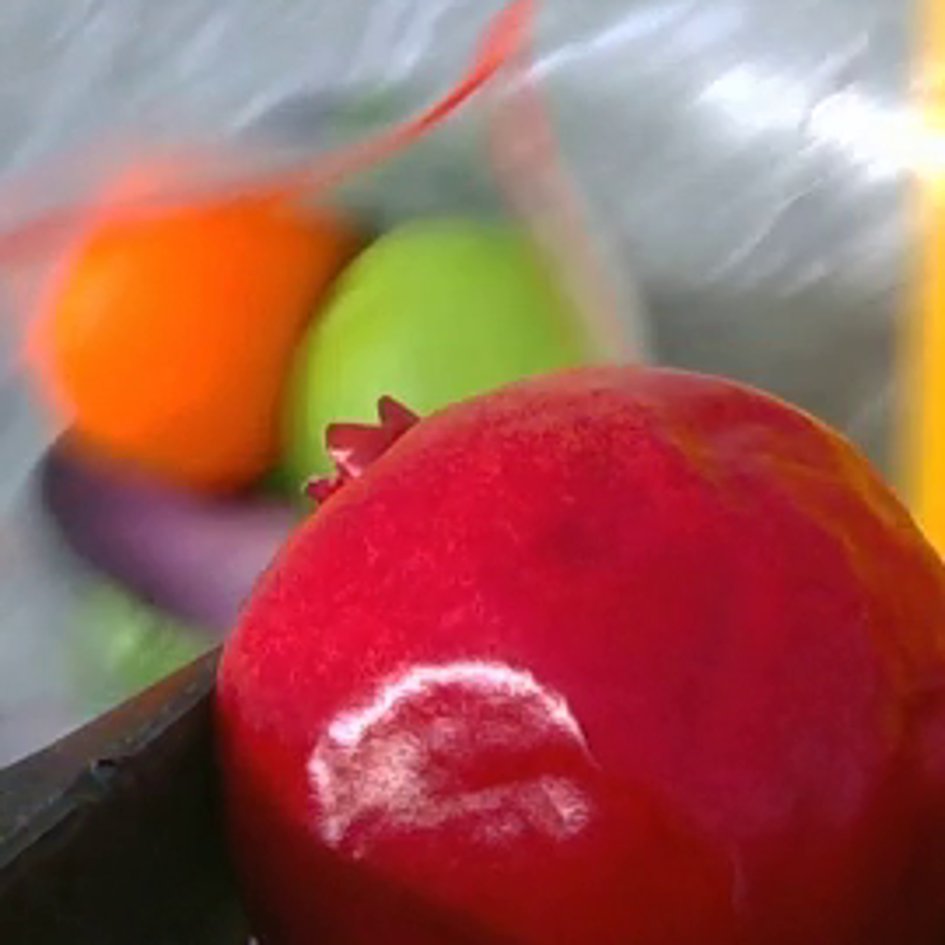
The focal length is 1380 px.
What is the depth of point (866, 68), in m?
0.333
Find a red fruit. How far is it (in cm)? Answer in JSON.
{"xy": [610, 698], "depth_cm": 9.9}
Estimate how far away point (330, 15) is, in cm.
41.7
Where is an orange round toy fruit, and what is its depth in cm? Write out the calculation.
Pixel: (180, 306)
Edges: (129, 467), (227, 194)
Apparent span = √((227 − 129)² + (467 − 194)²) = 290 px
Real span ≈ 6.4 cm
Distance = focal length × real span ÷ apparent span = 1380 × 6.4 ÷ 290 = 30.5 cm
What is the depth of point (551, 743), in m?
0.099
